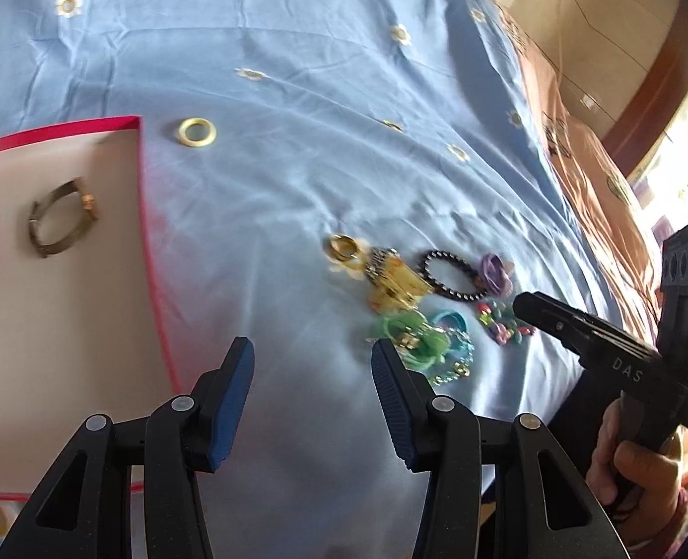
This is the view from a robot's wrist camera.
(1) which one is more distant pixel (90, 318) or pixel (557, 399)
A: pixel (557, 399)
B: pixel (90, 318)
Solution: A: pixel (557, 399)
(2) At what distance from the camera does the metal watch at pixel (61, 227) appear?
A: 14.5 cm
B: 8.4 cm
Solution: A: 14.5 cm
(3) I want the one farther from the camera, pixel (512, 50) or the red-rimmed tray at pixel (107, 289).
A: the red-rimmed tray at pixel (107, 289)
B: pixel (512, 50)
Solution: B: pixel (512, 50)
